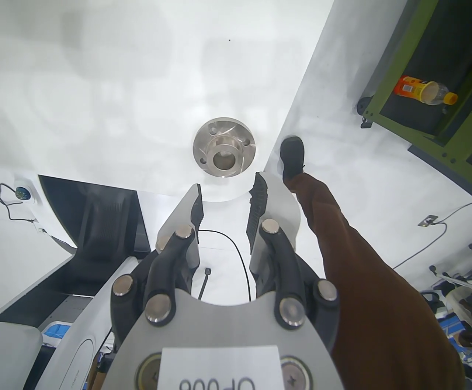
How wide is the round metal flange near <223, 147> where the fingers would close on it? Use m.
0.056 meters
